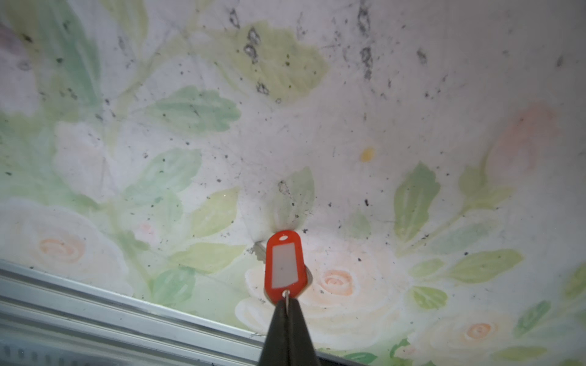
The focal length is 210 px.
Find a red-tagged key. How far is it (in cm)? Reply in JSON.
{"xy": [285, 275], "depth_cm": 10.4}
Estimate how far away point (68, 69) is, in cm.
9.8
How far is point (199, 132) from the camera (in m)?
0.111
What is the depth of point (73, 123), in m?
0.107
